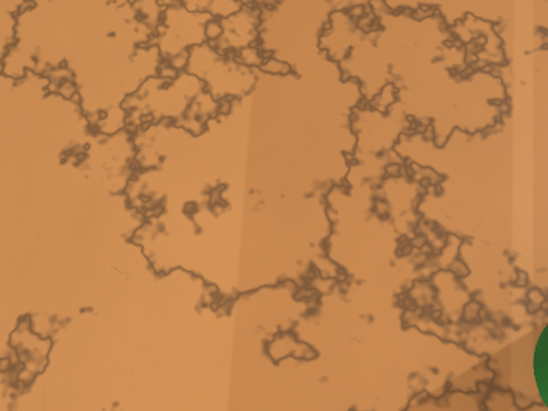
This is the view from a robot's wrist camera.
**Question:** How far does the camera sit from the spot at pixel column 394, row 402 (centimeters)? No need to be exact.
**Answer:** 26cm

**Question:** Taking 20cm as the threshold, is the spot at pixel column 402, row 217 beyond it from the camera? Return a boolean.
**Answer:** True

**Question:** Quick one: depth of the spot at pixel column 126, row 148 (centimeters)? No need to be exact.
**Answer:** 29cm

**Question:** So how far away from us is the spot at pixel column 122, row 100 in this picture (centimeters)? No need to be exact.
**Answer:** 30cm

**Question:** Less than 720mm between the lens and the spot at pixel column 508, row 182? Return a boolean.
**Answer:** True

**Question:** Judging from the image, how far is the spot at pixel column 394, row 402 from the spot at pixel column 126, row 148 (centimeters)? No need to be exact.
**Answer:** 13cm

